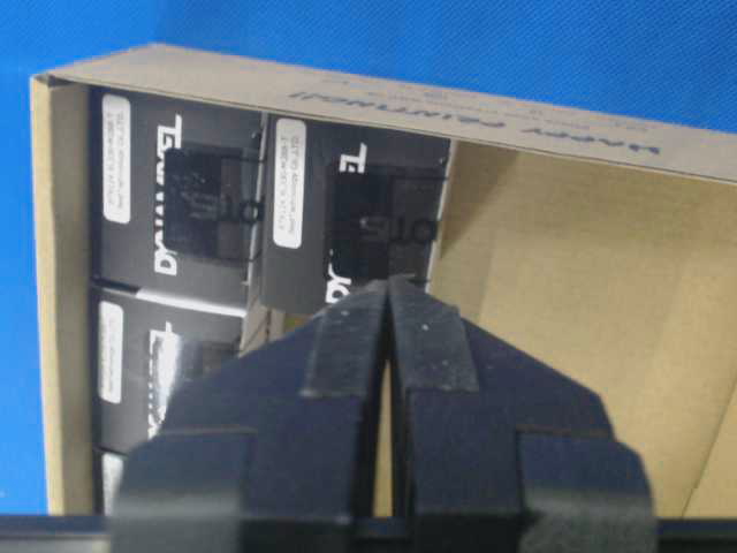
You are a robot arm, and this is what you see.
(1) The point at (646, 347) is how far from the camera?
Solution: 25.7 cm from the camera.
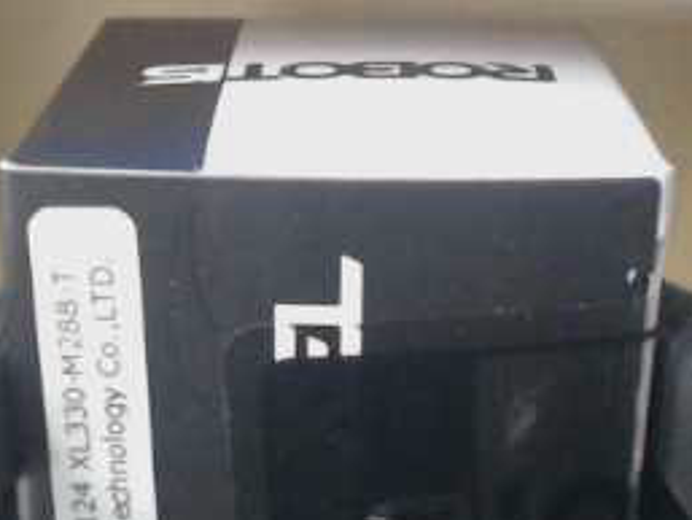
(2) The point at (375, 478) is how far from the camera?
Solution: 12.5 cm from the camera.
